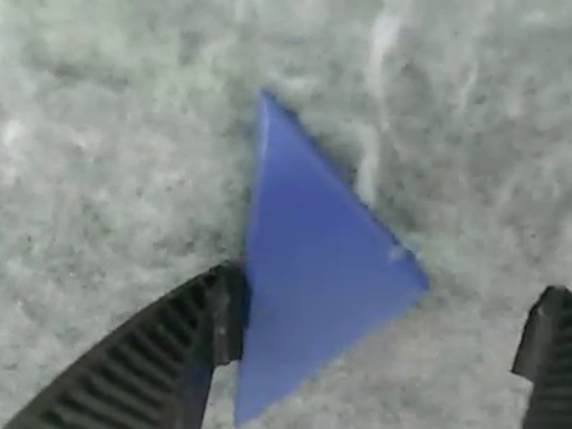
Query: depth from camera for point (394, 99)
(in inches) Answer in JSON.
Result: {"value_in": 4.4}
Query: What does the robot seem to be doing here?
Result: Picking up or placing a flat piece
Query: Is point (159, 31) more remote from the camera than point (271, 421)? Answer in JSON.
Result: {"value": false}
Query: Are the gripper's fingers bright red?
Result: No, they're black.
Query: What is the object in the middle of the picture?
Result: It's a flat blue triangular piece.
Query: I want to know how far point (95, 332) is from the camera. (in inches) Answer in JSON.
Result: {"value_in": 5.0}
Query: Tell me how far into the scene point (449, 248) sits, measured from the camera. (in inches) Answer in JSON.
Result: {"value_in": 4.9}
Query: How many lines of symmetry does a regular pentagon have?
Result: Five
